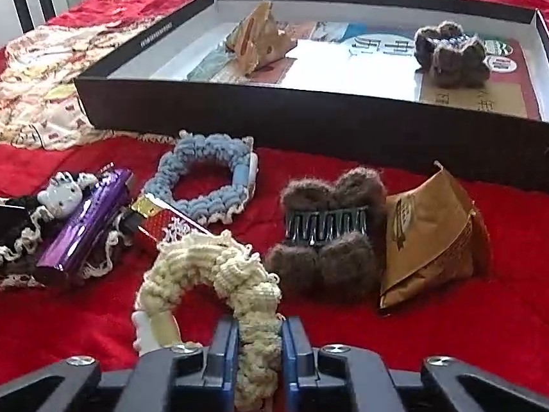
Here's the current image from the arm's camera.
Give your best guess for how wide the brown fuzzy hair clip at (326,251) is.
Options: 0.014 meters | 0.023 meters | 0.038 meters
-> 0.038 meters
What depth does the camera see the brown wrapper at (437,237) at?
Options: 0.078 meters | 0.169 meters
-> 0.169 meters
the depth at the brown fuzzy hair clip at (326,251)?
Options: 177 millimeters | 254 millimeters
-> 177 millimeters
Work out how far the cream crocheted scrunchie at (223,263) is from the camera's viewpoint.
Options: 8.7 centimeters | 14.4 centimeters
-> 14.4 centimeters
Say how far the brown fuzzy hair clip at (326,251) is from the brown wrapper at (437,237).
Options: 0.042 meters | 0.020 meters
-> 0.042 meters
